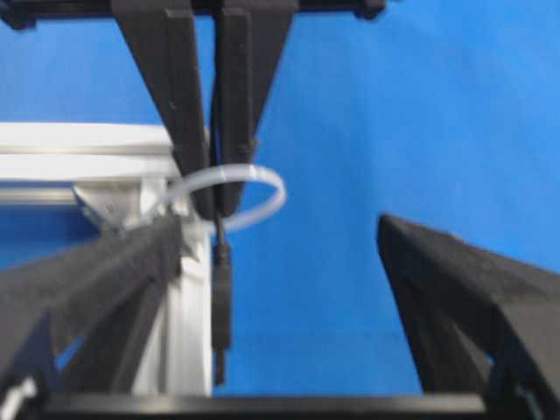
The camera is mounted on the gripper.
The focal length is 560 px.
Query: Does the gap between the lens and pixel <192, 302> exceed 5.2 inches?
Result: Yes
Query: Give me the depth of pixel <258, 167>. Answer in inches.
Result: 11.5 inches
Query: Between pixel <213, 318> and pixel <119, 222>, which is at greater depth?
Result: Pixel <119, 222>
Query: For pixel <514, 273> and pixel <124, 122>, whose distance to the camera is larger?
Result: Pixel <124, 122>
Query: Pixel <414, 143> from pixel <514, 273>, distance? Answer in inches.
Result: 8.9 inches
